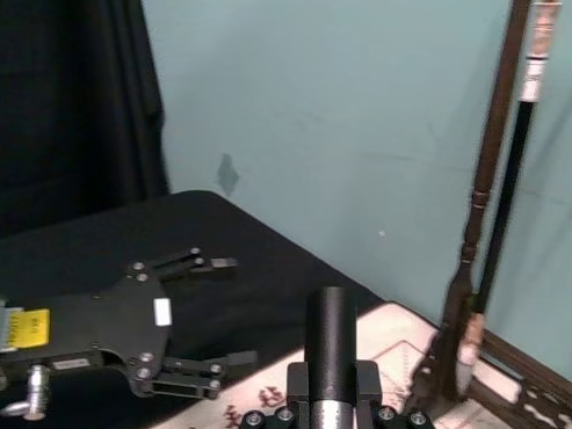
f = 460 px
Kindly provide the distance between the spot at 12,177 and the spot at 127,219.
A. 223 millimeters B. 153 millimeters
A
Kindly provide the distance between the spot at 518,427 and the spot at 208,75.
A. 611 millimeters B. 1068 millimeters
A
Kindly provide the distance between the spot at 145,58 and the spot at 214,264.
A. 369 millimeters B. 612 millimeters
B
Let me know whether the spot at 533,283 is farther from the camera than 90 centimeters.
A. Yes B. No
B
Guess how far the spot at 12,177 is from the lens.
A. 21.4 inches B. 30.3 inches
B
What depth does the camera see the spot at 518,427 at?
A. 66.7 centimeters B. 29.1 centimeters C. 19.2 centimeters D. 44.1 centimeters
B
